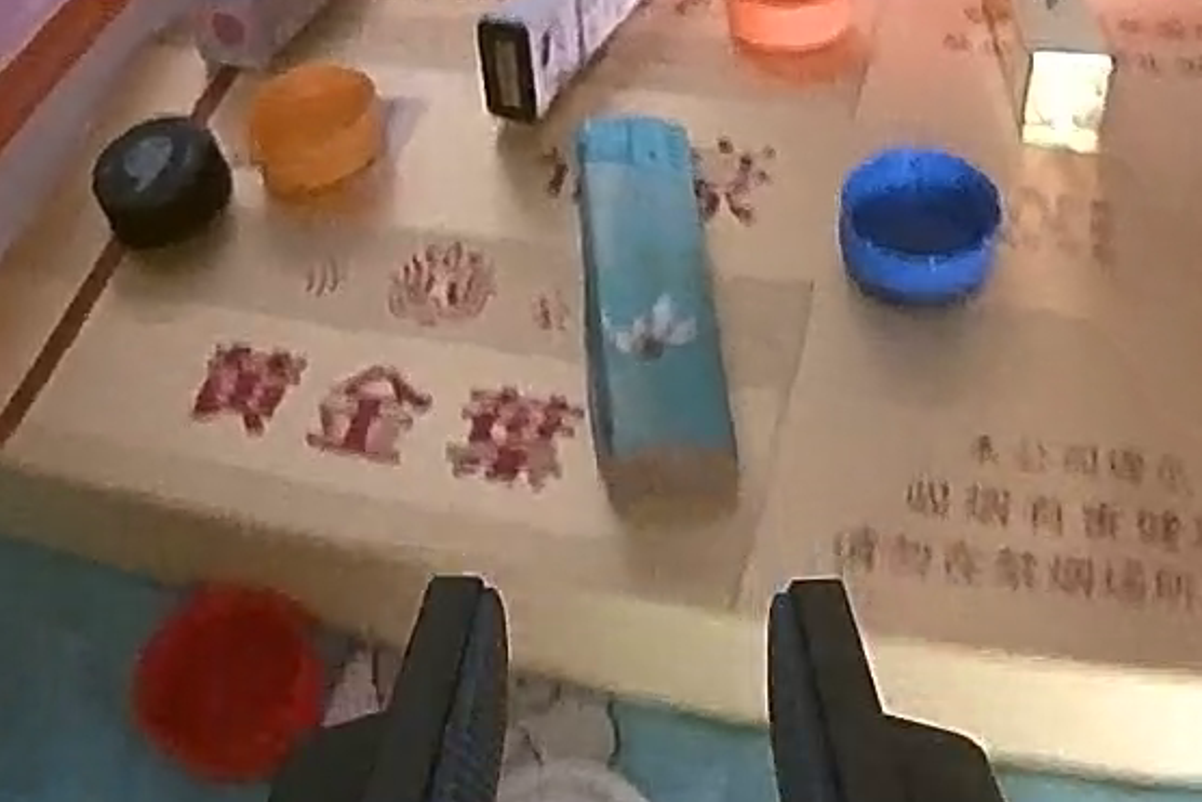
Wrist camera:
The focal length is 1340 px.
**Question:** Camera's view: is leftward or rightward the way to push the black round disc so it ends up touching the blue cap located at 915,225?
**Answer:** rightward

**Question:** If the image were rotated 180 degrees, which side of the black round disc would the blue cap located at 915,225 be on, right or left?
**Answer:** left

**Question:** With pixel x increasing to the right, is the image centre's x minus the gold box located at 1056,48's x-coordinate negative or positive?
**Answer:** negative

